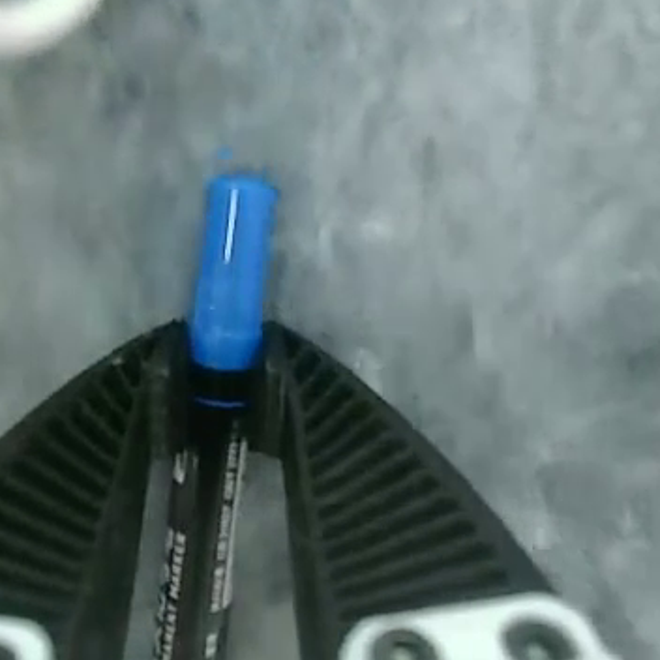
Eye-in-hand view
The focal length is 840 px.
- the blue cap long side (centimeters): 2.7
- lens-to-blue cap distance (centimeters): 11.9
